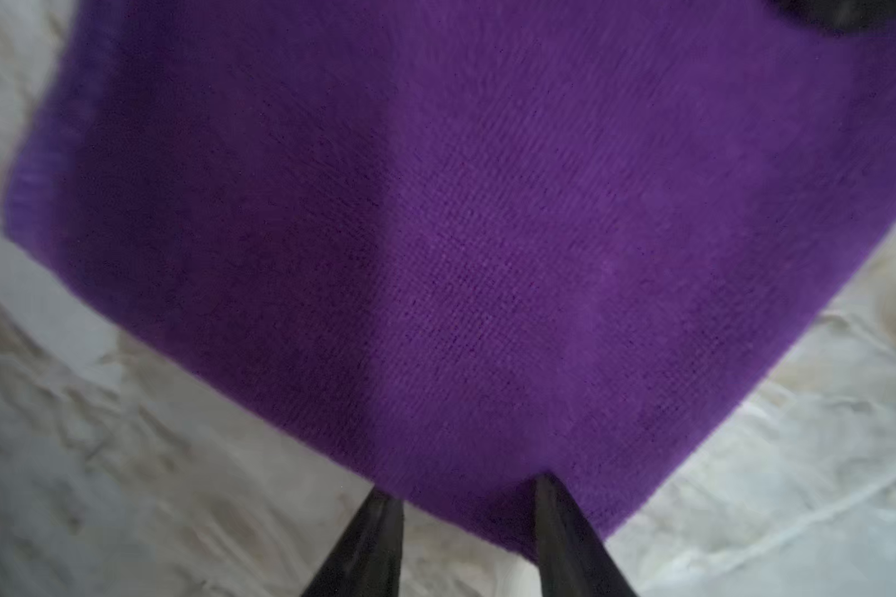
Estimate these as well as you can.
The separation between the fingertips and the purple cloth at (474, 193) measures 70 mm.
